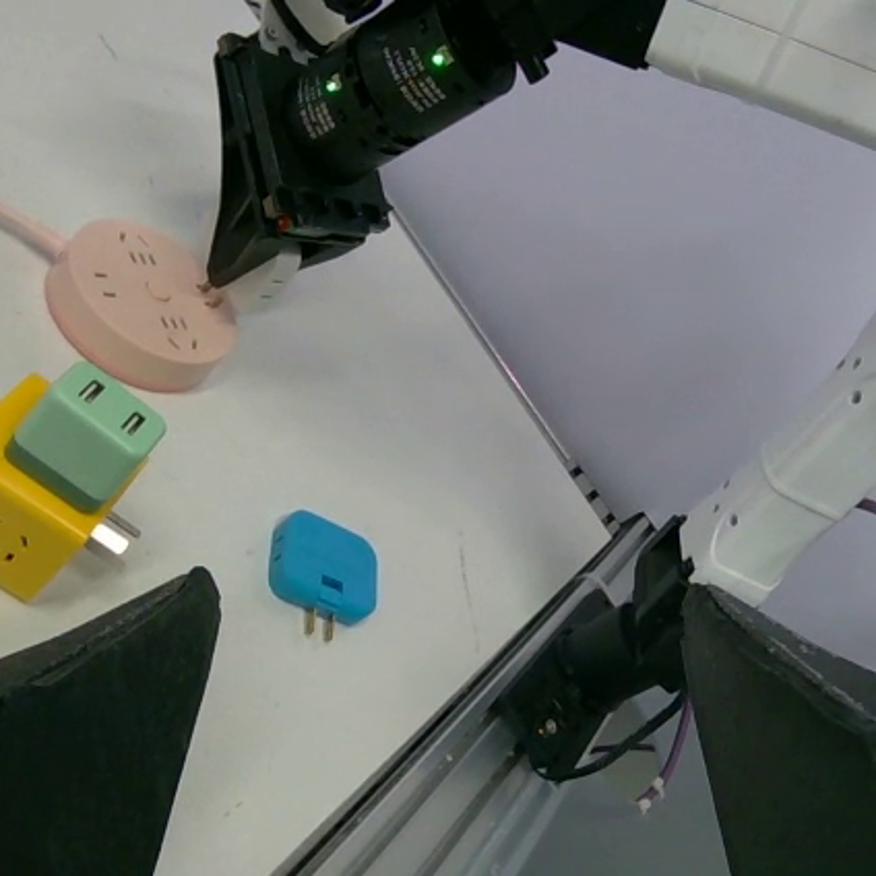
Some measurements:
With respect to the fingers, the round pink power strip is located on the left.
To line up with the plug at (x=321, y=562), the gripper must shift left.
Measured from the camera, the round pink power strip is 43.4 centimeters away.
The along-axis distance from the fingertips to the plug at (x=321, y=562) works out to 18.2 centimeters.
